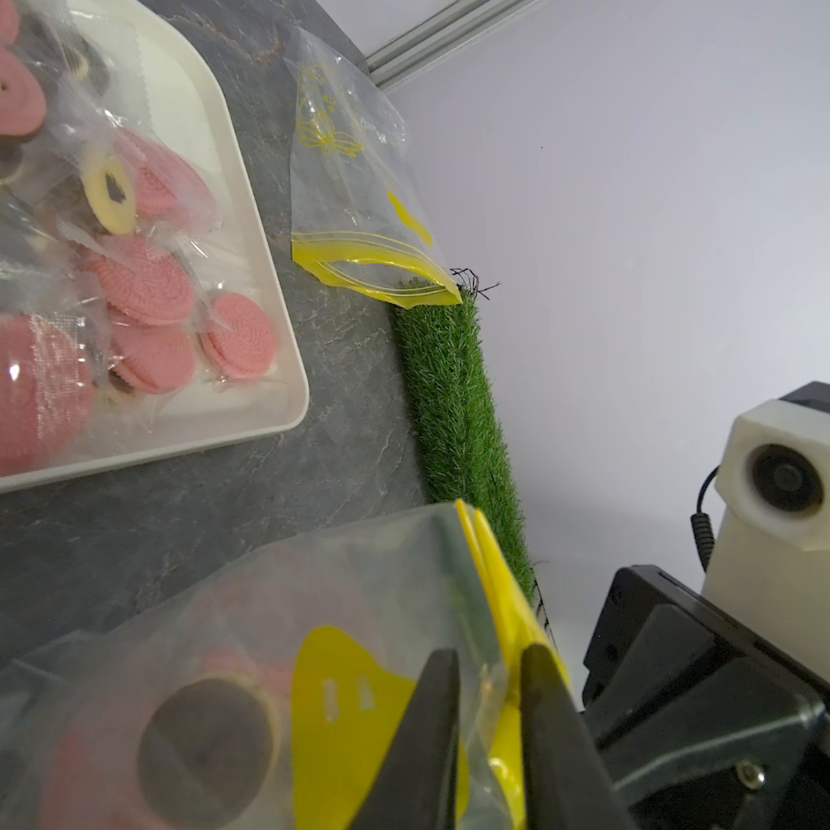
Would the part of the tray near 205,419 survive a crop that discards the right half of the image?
Yes
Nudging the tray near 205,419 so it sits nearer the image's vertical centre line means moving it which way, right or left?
Right
